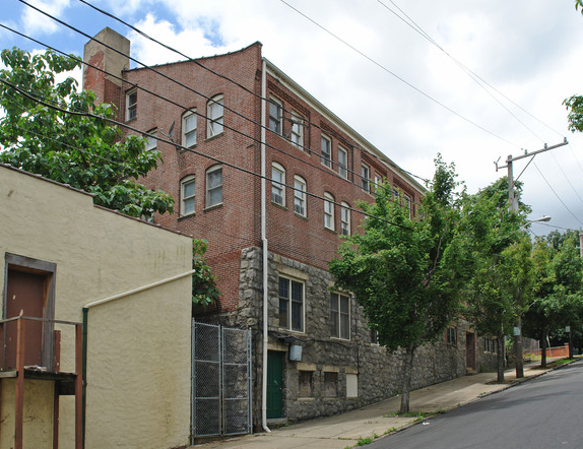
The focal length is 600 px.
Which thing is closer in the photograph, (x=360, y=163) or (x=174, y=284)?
(x=174, y=284)

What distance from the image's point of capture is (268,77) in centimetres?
2015

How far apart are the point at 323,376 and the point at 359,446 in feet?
23.6

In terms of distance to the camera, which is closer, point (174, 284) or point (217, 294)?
point (174, 284)

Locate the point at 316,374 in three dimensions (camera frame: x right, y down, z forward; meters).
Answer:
(0.81, 4.90, 19.86)

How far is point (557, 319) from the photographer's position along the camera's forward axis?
107 ft

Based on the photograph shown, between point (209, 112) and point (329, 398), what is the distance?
416 inches

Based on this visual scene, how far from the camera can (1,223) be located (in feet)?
35.1

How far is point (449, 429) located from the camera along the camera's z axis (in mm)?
13719

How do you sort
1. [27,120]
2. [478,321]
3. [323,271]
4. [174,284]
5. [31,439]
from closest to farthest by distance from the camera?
[31,439]
[174,284]
[27,120]
[323,271]
[478,321]

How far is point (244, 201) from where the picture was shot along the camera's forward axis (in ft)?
61.8

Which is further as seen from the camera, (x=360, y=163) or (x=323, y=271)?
(x=360, y=163)

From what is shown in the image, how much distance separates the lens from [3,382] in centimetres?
1015

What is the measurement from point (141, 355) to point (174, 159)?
1010 centimetres

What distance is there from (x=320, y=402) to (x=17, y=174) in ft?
40.9

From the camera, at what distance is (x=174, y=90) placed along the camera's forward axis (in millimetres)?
22418

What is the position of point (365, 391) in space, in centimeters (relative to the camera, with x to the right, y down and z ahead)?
(272, 616, 2239)

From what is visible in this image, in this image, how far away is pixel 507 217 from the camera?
952 inches

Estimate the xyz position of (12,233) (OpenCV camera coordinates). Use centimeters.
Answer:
(-501, 15, 1088)

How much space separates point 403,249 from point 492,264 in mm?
9073

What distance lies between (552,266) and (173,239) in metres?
24.2

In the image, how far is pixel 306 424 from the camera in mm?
18206

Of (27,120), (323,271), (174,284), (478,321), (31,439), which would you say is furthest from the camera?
(478,321)
